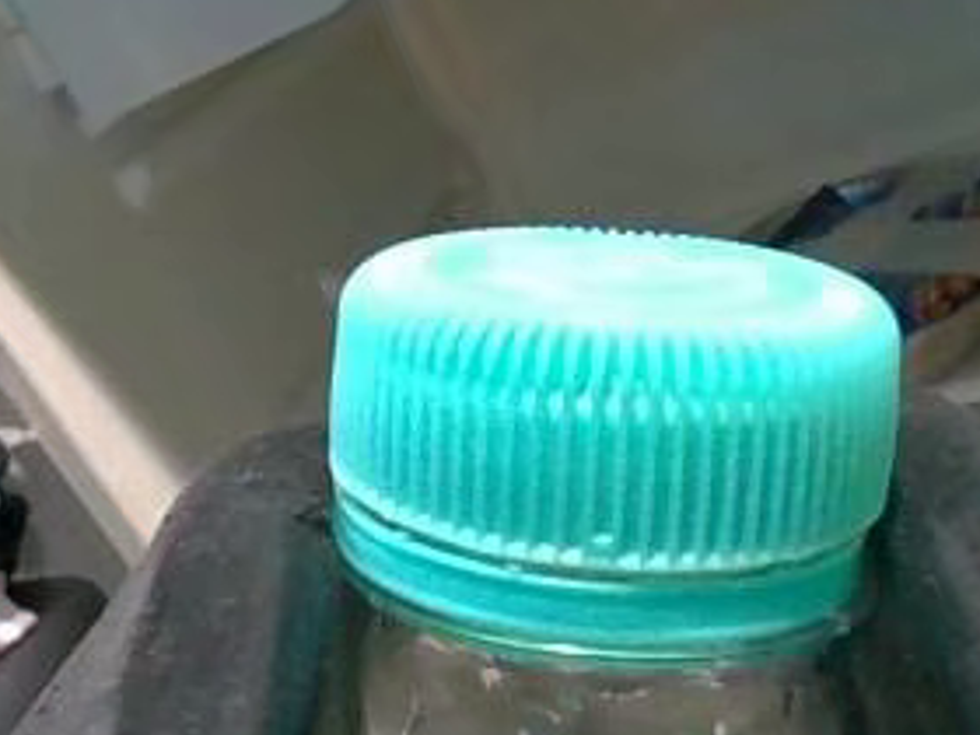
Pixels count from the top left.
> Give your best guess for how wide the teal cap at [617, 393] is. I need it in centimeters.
3.0 cm
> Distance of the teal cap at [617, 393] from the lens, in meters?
0.067 m
